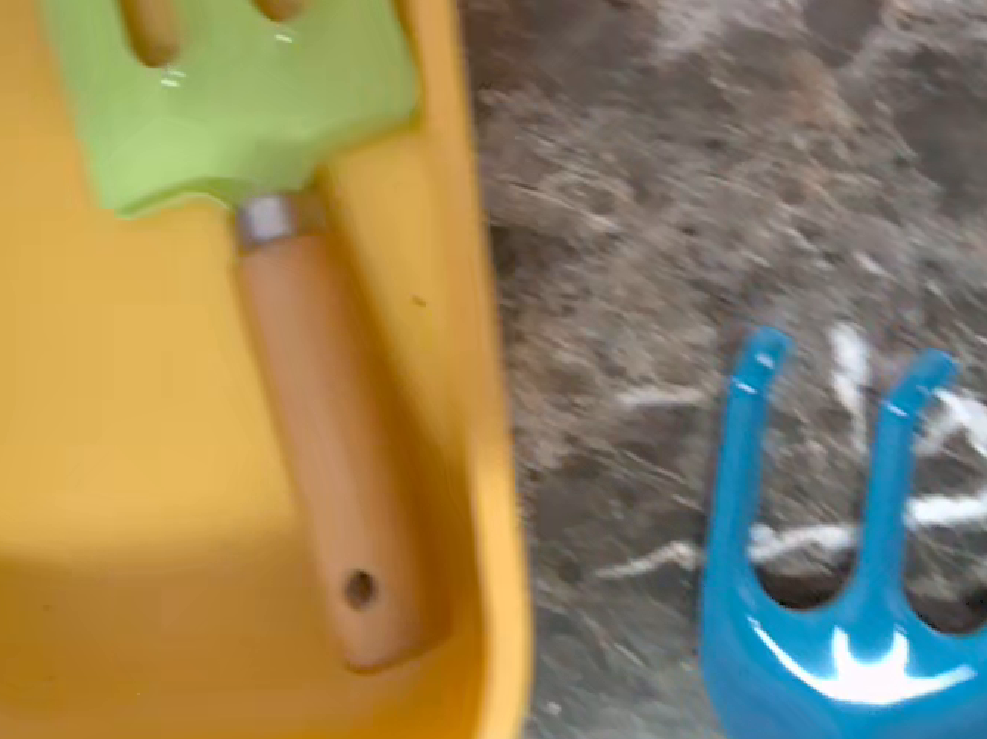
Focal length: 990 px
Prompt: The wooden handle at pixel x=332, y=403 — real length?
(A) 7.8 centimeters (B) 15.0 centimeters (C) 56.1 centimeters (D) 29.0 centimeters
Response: A

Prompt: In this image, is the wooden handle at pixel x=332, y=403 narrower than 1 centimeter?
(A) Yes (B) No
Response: B

